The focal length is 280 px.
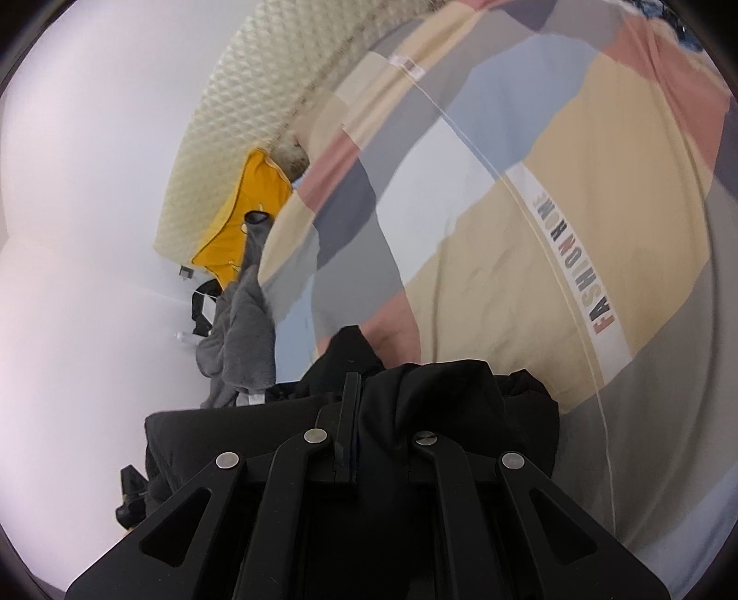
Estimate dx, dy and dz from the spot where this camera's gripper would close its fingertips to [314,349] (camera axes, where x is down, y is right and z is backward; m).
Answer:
(0.036, -0.090, -0.352)

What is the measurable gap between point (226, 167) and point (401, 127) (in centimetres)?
80.2

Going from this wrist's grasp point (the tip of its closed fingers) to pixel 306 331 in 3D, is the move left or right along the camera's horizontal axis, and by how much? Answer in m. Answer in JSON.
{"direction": "left", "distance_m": 0.114}

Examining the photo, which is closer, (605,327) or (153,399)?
(605,327)

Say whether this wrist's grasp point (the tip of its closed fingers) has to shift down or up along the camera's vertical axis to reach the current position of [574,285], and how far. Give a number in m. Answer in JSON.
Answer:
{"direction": "up", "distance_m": 0.054}

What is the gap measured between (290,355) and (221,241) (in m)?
0.737

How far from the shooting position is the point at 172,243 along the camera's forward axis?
1.115 m

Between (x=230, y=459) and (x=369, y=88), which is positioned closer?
(x=230, y=459)

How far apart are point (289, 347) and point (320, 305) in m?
0.138

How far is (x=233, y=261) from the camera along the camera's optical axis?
1065mm

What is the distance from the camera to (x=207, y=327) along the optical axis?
1.423 m

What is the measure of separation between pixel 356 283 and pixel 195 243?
1088 mm

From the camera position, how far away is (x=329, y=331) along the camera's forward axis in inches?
17.97

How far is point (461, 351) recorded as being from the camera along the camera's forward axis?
0.262 m

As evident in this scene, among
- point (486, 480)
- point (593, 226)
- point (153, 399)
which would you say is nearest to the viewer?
point (486, 480)

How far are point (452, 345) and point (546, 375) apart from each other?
0.105 m

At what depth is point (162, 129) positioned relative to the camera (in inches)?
29.02

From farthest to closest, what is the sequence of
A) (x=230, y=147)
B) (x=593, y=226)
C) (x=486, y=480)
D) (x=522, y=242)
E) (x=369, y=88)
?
1. (x=230, y=147)
2. (x=369, y=88)
3. (x=522, y=242)
4. (x=593, y=226)
5. (x=486, y=480)

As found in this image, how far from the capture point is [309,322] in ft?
1.712

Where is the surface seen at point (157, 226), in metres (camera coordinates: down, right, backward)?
(-0.383, -0.987, -1.036)

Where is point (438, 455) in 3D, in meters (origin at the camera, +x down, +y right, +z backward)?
(0.041, 0.020, -0.069)

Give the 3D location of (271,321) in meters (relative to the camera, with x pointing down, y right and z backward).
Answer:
(0.034, -0.235, -0.674)

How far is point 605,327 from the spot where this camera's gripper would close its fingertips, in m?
0.177

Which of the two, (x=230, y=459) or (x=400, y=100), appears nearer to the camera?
(x=230, y=459)

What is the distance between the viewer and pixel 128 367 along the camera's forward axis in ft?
3.817

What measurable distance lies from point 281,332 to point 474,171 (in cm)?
51.3

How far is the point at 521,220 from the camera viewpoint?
9.40 inches
